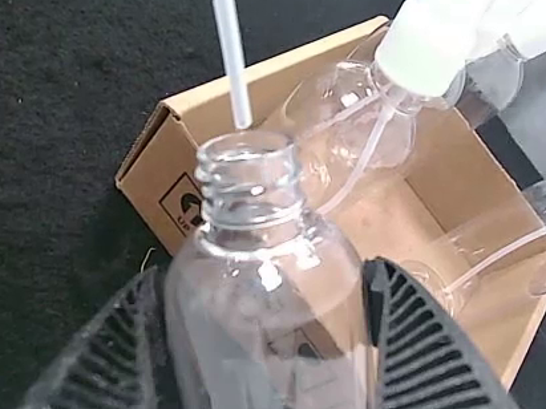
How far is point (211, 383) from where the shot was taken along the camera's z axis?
0.119 m

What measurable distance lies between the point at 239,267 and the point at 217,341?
0.050 ft

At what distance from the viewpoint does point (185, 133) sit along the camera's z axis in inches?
7.83

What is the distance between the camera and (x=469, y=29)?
153 millimetres

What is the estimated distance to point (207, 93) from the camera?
0.208m

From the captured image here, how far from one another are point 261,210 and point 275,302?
18mm

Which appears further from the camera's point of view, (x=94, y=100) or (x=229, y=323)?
(x=94, y=100)

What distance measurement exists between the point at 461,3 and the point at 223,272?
9.1 cm

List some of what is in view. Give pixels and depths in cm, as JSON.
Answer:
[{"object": "open bottle", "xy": [258, 348], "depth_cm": 11.5}]

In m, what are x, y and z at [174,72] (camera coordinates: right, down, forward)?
(-0.045, -0.060, 0.278)

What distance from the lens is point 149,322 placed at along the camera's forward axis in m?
0.117

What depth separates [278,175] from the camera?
112mm

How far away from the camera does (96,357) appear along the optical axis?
0.103 meters

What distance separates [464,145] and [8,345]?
0.227 metres

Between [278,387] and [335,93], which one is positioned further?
[335,93]

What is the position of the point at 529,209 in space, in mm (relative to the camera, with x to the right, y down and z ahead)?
(103, 2, 238)

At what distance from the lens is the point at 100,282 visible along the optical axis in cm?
21.4

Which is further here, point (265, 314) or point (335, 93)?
point (335, 93)
